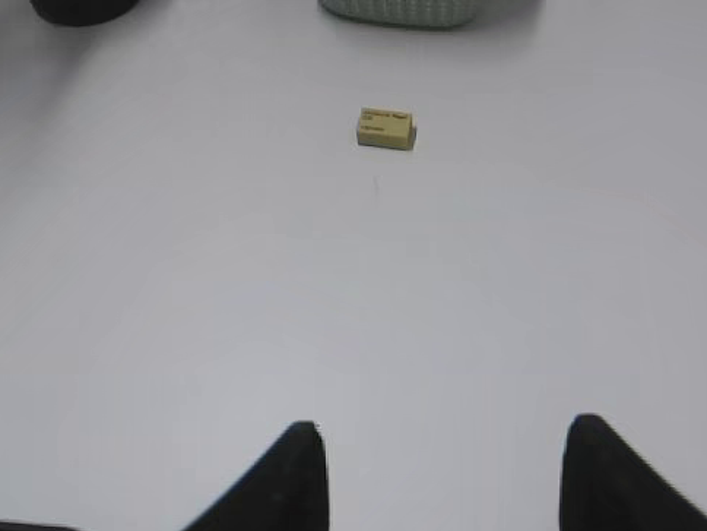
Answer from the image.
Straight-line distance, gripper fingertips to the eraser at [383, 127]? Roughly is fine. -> 35 cm
